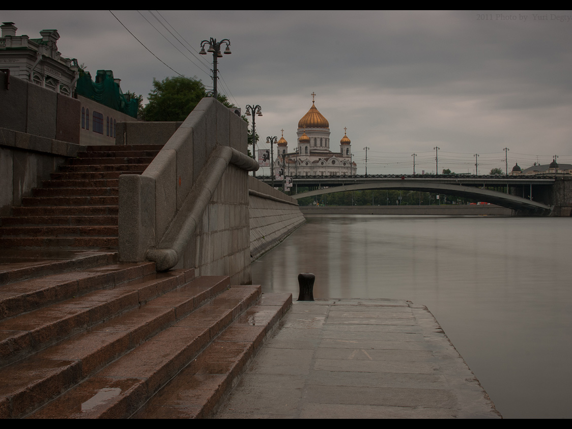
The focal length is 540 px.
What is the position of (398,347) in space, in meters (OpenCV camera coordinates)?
(1.12, 1.33, 5.42)

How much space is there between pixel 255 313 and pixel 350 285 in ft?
25.2

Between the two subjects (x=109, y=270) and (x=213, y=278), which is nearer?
(x=109, y=270)

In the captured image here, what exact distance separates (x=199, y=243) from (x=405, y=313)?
3.06 m

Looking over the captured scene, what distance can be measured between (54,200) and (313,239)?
77.1 ft

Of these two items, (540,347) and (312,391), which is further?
(540,347)

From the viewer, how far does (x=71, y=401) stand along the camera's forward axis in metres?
2.92

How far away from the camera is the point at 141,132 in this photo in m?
10.9

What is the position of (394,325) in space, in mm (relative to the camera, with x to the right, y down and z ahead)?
(1320, 1355, 6621)

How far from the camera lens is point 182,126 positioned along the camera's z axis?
25.7ft

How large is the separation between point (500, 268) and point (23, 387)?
54.8 feet

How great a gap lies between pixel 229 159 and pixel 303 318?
11.1 ft

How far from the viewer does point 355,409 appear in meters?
3.64

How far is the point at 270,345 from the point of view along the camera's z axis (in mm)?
5285

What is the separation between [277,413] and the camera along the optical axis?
11.7ft

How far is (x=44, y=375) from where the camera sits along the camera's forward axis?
2.94 m

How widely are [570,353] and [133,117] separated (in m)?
30.9

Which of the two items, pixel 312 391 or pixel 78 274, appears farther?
pixel 78 274

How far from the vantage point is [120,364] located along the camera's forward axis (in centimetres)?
358

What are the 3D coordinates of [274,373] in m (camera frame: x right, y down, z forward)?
(-0.09, 1.29, 4.39)

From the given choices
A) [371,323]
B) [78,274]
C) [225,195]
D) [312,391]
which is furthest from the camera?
[225,195]

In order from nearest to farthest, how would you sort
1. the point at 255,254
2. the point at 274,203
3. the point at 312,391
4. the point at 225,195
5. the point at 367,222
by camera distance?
the point at 312,391
the point at 225,195
the point at 255,254
the point at 274,203
the point at 367,222

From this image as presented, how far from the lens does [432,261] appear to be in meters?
19.4
